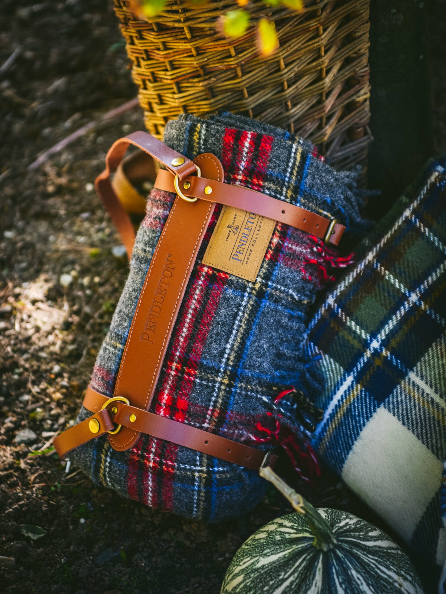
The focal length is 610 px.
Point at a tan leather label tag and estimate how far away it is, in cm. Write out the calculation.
Pixel: (239, 242)
Opposite edges: (225, 271), (253, 212)
Size in the image = sqrt((253 - 225)**2 + (271 - 212)**2) = 65 px
Actual size ~ 6.1 cm
Distance = focal length * actual size / size in the image = 610 * 6.1 / 65 = 57.2 cm
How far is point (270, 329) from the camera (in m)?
0.570
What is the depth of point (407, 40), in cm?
63.8
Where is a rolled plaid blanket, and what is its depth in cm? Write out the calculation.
Pixel: (227, 330)
Opposite edges: (180, 514), (281, 130)
Size in the image = sqrt((281 - 180)**2 + (514 - 130)**2) = 397 px
Actual size ~ 37.1 cm
Distance = focal length * actual size / size in the image = 610 * 37.1 / 397 = 57.0 cm
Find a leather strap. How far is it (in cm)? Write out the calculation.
Pixel: (163, 301)
Opposite edges: (115, 449), (208, 154)
Size in the image = sqrt((208 - 115)**2 + (449 - 154)**2) = 309 px
Actual size ~ 28.8 cm
Distance = focal length * actual size / size in the image = 610 * 28.8 / 309 = 56.9 cm
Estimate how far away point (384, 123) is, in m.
0.686
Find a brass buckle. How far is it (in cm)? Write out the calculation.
Pixel: (179, 191)
Opposite edges: (181, 197), (195, 165)
Size in the image = sqrt((195 - 181)**2 + (197 - 165)**2) = 35 px
Actual size ~ 3.3 cm
Distance = focal length * actual size / size in the image = 610 * 3.3 / 35 = 57.5 cm
